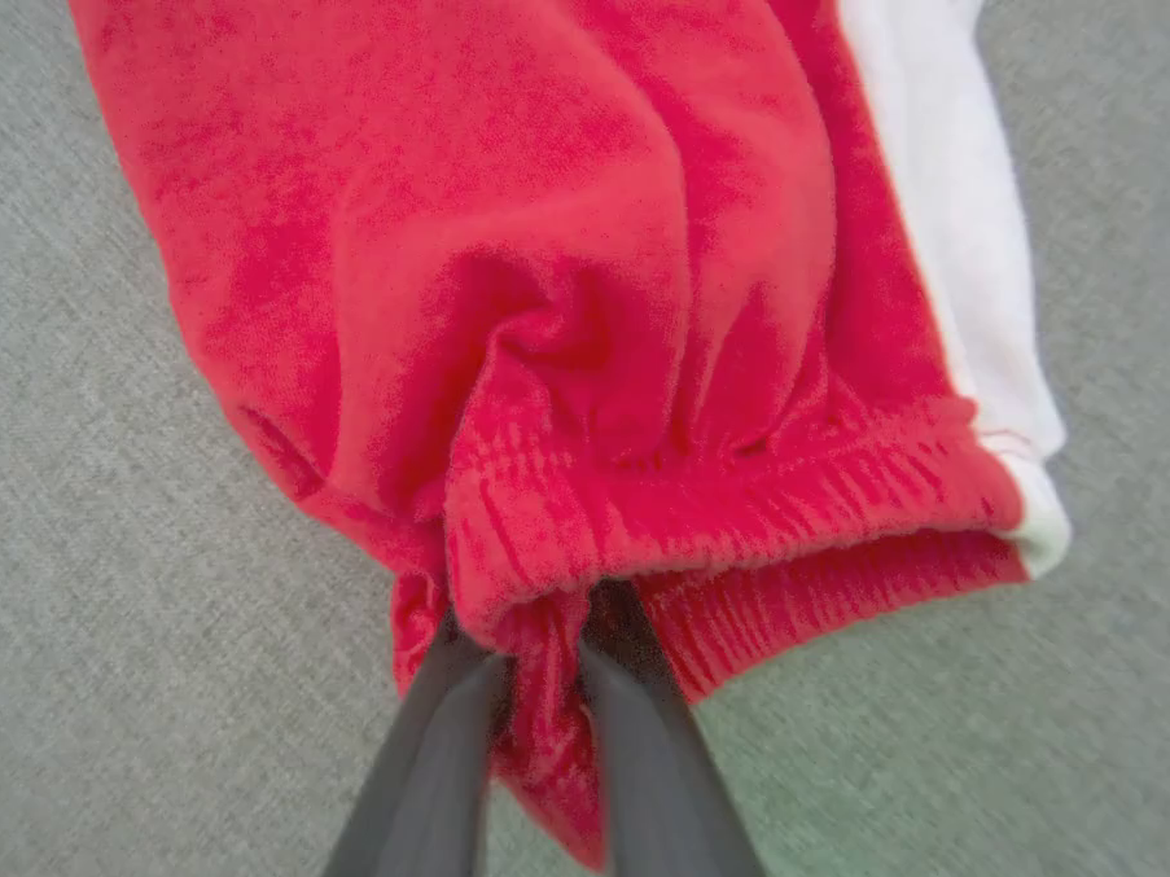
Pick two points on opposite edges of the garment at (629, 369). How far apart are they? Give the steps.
Real span ≈ 13.2 cm
Edges: (253, 449), (1029, 286)
Span in pixels = √((1029 − 253)² + (449 − 286)²) = 793 px
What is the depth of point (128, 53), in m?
0.116
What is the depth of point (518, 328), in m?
0.086
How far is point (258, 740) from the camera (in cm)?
11.3
